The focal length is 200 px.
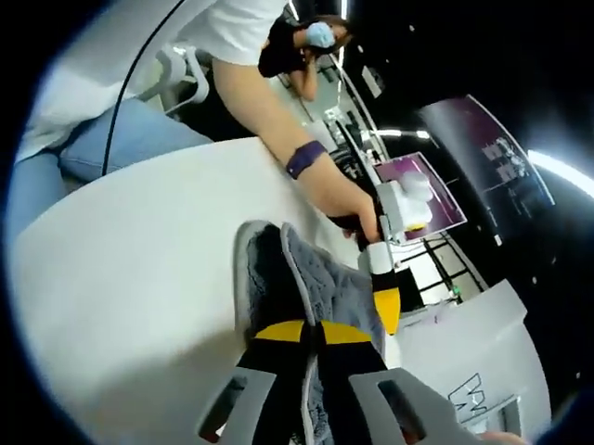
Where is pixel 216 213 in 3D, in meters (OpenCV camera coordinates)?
(-0.062, -0.012, 0.121)

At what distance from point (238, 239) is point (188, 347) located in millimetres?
82

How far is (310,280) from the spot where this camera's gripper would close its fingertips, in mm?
57

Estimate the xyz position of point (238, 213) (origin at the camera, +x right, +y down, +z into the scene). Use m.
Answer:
(-0.054, -0.014, 0.143)

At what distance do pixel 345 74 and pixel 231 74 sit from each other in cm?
570.0

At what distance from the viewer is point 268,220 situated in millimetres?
183

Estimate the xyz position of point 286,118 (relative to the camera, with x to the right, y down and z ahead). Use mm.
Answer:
(-31, -156, 235)

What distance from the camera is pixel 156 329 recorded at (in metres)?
0.06

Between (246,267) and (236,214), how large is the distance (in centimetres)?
4.3

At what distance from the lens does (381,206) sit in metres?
0.23

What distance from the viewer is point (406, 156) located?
27.05 inches

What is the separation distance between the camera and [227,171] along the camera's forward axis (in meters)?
0.15

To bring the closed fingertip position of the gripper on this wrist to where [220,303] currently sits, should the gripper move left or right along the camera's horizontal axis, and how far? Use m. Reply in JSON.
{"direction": "left", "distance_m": 0.060}

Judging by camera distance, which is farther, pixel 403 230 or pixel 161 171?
pixel 403 230

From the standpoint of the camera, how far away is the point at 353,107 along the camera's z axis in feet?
15.62

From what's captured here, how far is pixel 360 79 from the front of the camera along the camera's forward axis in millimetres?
3763

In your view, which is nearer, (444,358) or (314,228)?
(314,228)

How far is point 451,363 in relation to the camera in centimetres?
157.1

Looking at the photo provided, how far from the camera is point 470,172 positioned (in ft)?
1.53

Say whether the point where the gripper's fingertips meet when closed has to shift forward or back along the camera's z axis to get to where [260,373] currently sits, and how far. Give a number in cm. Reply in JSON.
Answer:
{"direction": "back", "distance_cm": 7.0}

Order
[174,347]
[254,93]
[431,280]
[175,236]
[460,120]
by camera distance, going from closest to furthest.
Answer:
1. [174,347]
2. [175,236]
3. [254,93]
4. [460,120]
5. [431,280]

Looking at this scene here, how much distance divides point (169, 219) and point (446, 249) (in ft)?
16.45

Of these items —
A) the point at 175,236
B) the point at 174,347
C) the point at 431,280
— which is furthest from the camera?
the point at 431,280

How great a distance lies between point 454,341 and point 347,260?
2.65 meters

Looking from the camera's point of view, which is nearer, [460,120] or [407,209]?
[407,209]

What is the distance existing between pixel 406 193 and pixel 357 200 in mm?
67

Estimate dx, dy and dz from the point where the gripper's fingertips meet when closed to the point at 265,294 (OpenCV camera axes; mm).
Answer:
(-41, -12, 3)
